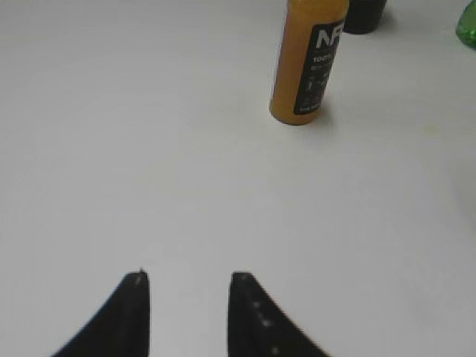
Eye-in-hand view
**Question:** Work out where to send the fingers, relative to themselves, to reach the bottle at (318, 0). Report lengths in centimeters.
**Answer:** 9.6 cm right, 8.1 cm up and 26.0 cm forward

